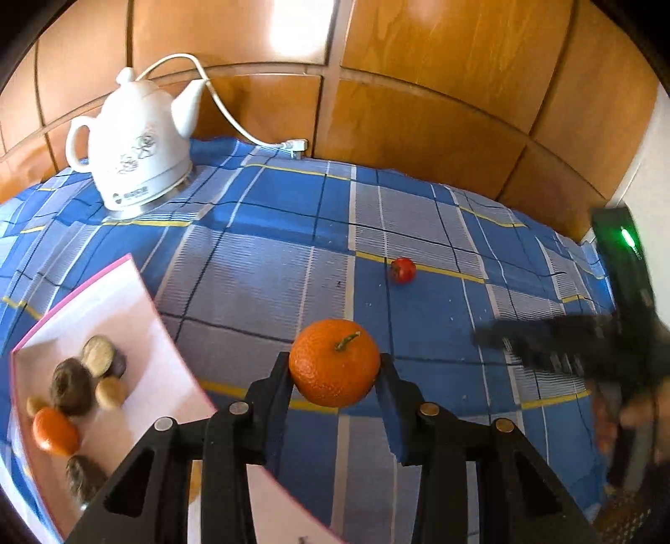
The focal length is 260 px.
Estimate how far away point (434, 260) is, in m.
0.284
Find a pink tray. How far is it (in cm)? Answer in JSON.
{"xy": [138, 318], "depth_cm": 17.3}
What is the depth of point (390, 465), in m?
0.146
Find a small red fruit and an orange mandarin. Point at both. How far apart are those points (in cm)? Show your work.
Small red fruit: pixel (403, 270), depth: about 24.0 cm
Orange mandarin: pixel (331, 352), depth: about 10.1 cm
Gap in the image plane: about 8.1 cm
Depth gap = 24.0 - 10.1 = 13.9 cm
Total distance = sqrt(gap in the image plane^2 + depth gap^2) = sqrt(8.1^2 + 13.9^2) = 16.1 cm
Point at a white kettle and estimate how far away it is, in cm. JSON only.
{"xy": [134, 147], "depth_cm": 19.3}
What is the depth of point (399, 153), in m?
0.398
